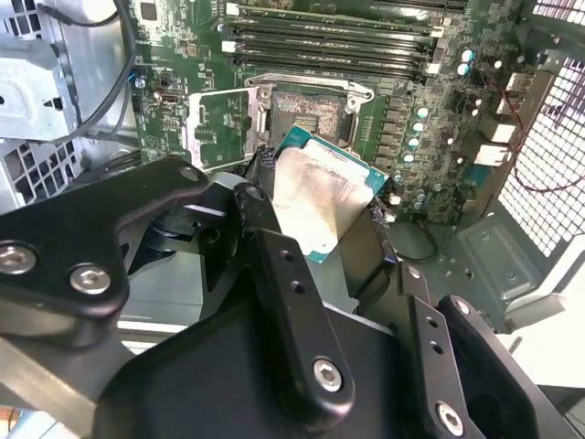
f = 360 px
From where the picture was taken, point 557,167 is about 23.7 cm away.
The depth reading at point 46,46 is 22.3 cm.
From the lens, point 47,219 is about 6.6 cm away.
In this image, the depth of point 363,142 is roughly 31.2 cm.
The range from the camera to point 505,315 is 23.9 cm.
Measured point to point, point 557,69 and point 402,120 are 10.7 cm apart.
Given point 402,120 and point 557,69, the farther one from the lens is point 402,120.
